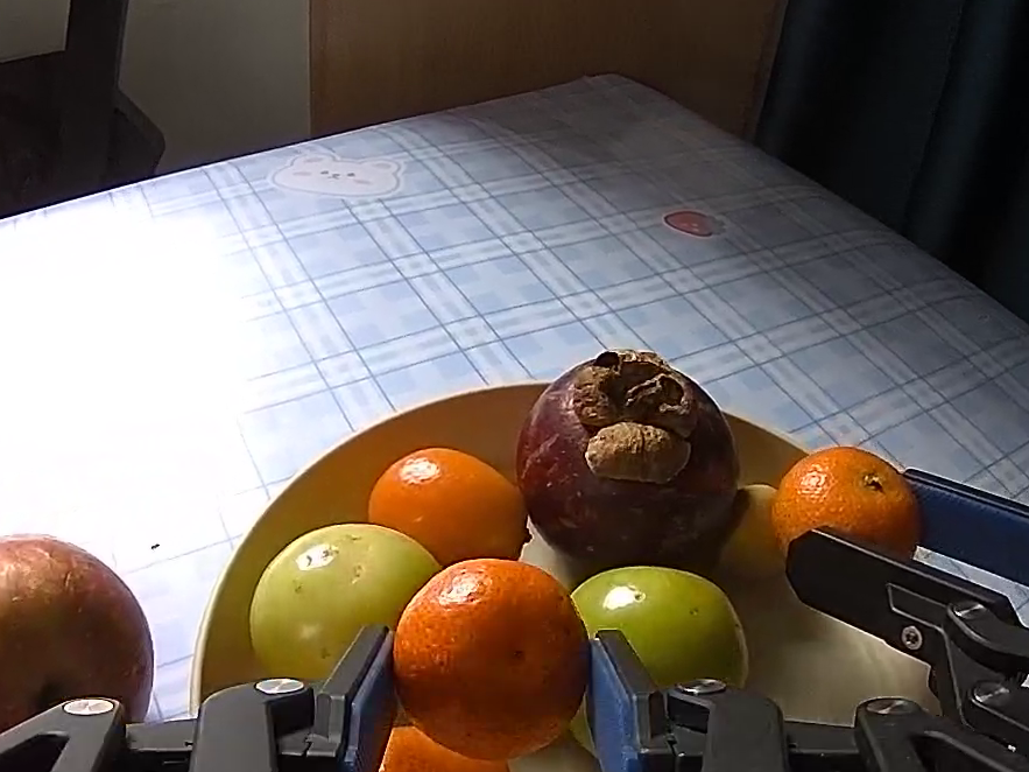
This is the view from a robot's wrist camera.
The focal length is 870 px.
Q1. To pick up the tangerine at <488, 643>, how wide is it across? Measure in cm. Tell me briefly.
A1. Just about 3.2 centimetres.

Q2. Work out how far the tangerine at <488, 643> is from the yellow bowl at <811, 664>. Measure in cm. Tell me briefly.
A2. Around 13.8 centimetres, point to point.

Q3. How far is the apple at <339, 580> from where the picture was taken? Measure in cm. Tell me briefly.
A3. Around 19.4 centimetres.

Q4. What is the depth value of the tangerine at <488, 643>? Measure in cm. Tell me briefly.
A4. I'd estimate 13.5 centimetres.

